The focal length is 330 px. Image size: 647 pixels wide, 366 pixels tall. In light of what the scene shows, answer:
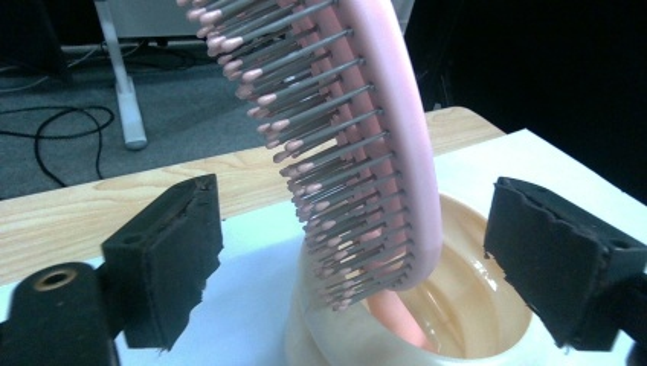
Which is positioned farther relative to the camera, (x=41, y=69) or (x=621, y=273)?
(x=41, y=69)

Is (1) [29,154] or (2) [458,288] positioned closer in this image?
(2) [458,288]

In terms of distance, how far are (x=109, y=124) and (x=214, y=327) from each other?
1360 mm

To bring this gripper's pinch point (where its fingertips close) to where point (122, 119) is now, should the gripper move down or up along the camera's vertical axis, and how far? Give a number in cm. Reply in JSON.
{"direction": "up", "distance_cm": 25.0}

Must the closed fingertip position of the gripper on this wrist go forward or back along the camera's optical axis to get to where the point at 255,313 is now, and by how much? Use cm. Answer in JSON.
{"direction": "forward", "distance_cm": 8.9}

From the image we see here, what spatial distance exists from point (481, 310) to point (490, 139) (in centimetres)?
33.0

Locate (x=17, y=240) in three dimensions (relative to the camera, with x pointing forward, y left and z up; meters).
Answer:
(0.232, 0.216, -0.040)

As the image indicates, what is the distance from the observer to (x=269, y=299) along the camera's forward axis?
0.689ft

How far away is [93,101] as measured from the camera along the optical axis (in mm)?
1355

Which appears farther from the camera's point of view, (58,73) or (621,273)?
(58,73)

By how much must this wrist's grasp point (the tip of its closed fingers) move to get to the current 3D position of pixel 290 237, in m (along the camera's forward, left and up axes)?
(0.135, 0.034, -0.033)

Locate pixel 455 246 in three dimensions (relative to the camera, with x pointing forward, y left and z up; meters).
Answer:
(0.165, -0.066, -0.031)

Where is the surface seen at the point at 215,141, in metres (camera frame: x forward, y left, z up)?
(1.297, 0.421, 0.167)

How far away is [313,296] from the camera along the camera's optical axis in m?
0.12

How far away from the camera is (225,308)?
0.20 m

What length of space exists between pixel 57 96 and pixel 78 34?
0.28m

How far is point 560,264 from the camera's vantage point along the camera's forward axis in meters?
0.07

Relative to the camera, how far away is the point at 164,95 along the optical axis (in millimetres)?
1466

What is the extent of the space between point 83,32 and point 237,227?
1619mm

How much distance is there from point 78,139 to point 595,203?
145.4cm

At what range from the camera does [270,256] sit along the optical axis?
23.3 centimetres

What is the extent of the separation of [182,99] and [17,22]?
21.97 inches

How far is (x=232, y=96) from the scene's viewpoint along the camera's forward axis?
5.034 ft

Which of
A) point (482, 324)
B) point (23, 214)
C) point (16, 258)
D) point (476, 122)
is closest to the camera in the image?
point (482, 324)

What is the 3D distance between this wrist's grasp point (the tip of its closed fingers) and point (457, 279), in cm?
9.1

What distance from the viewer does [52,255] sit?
228 mm

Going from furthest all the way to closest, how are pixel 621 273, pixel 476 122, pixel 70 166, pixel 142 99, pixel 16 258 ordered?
1. pixel 142 99
2. pixel 70 166
3. pixel 476 122
4. pixel 16 258
5. pixel 621 273
